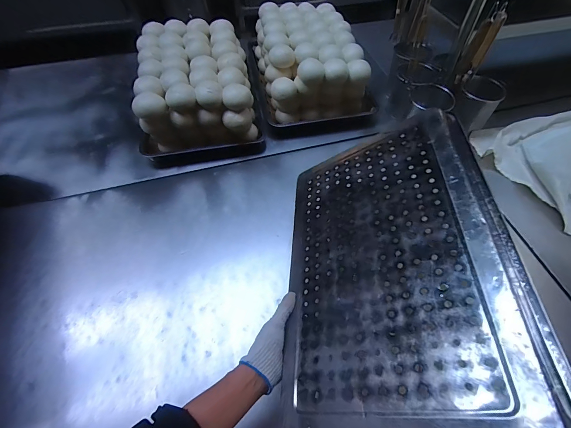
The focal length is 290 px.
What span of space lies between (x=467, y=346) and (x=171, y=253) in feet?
2.267

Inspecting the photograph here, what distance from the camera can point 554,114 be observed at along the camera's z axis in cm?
107.0

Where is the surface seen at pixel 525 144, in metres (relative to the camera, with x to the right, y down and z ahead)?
(0.792, -0.228, 0.940)

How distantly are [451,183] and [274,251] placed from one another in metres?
0.457

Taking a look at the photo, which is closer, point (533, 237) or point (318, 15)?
point (533, 237)

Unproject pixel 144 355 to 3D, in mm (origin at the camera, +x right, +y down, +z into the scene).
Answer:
(-304, 308, 648)

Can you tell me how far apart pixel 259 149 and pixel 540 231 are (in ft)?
2.935

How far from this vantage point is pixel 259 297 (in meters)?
0.714

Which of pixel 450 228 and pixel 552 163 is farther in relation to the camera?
pixel 552 163

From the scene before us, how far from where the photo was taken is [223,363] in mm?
638

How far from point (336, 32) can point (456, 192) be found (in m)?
0.888

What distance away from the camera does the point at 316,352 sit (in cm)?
44.8

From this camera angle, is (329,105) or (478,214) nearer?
(478,214)

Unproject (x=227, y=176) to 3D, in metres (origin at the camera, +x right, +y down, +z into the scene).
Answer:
(-0.179, -0.114, 0.925)

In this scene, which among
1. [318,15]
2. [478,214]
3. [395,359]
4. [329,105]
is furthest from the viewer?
[318,15]

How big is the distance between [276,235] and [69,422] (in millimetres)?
569

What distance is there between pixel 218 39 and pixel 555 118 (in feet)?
4.157

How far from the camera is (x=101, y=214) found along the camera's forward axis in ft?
2.755

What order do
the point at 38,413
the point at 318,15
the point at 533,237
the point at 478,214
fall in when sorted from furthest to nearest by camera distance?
the point at 318,15, the point at 533,237, the point at 38,413, the point at 478,214

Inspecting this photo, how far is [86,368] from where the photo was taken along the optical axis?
635 millimetres

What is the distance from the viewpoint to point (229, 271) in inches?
30.16

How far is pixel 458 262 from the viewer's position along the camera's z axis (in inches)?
15.24

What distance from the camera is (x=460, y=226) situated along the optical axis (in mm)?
413
